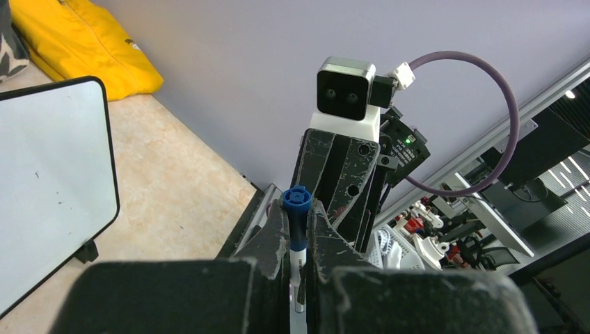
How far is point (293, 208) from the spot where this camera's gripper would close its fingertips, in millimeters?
26

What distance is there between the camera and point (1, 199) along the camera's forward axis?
0.882ft

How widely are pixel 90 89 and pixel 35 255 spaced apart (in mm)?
190

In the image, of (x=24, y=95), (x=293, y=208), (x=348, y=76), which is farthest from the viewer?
(x=24, y=95)

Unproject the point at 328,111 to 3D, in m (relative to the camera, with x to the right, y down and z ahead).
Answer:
(0.023, -0.045, 0.247)

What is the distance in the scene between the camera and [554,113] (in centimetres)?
81.3

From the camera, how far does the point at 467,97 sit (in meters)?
0.714

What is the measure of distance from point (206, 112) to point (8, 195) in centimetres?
59.2

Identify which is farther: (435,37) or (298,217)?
(435,37)

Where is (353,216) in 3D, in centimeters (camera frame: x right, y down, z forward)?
(3.9, 3.6, 21.9)

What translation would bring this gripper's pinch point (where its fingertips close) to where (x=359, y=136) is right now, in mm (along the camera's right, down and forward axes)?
(47, -44, 89)

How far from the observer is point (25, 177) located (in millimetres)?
287

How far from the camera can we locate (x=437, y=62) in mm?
695

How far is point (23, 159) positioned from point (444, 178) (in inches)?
32.19

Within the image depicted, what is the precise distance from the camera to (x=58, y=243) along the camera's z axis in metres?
0.344

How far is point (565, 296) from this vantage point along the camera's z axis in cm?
340.8

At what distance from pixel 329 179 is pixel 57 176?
1.001ft

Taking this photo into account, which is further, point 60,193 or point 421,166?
point 421,166

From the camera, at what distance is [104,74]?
62.9 centimetres

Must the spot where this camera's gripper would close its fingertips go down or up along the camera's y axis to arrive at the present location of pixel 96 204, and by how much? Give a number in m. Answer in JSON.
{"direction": "down", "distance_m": 0.030}

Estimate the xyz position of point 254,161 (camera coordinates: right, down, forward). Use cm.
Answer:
(-13.3, -1.6, 87.6)

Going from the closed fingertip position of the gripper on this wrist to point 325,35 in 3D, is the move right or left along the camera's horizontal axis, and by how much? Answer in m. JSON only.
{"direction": "right", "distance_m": 0.062}

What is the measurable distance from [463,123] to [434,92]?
0.357ft

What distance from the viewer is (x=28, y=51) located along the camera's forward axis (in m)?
0.550

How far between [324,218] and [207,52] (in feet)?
2.535

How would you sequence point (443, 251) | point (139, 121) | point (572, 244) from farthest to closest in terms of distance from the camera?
point (572, 244) > point (443, 251) > point (139, 121)
